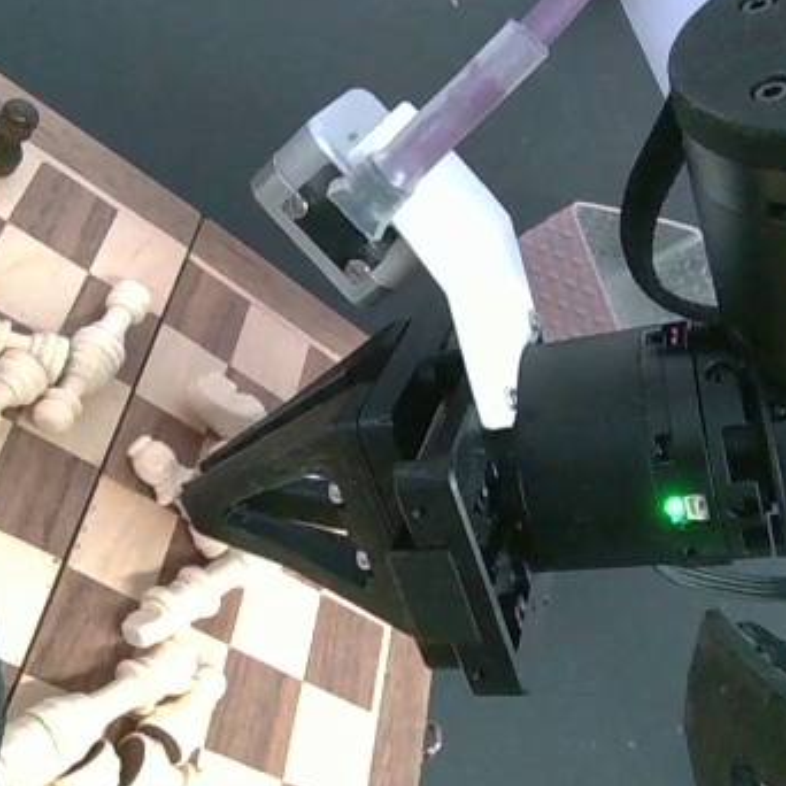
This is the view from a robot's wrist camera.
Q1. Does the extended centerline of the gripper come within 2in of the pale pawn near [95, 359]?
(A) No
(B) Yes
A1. A

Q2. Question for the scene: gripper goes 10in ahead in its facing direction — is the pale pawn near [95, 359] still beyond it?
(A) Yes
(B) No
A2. B

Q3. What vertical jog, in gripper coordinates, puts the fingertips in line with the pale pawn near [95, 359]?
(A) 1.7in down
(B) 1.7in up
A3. A

